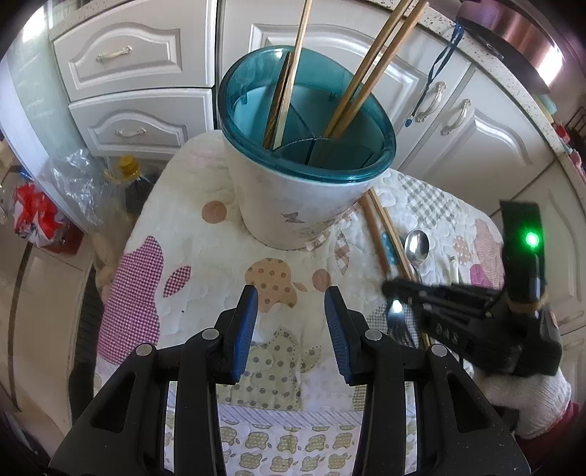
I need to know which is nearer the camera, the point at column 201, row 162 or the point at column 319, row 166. The point at column 319, row 166.
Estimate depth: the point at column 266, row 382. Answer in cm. 15.9 centimeters.
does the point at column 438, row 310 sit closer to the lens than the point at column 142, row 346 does No.
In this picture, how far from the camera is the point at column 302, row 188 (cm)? 11.6 centimeters.
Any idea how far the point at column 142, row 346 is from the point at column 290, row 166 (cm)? 10.4 centimeters.
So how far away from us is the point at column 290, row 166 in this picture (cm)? 10.6 centimeters.
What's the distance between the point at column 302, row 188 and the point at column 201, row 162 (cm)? 18.4 centimeters.
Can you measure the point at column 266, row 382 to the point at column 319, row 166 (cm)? 17.8 centimeters.
